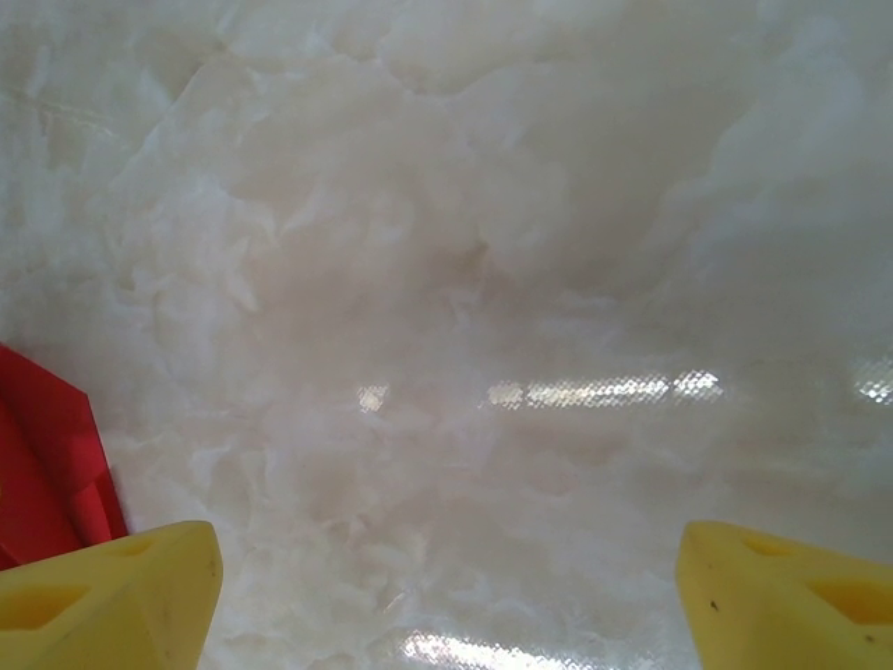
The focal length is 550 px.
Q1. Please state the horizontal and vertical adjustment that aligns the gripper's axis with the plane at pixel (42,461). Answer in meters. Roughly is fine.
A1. Go 0.18 m left and 0.08 m down.

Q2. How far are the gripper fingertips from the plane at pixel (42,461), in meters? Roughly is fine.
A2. Around 0.24 m, I'd say.

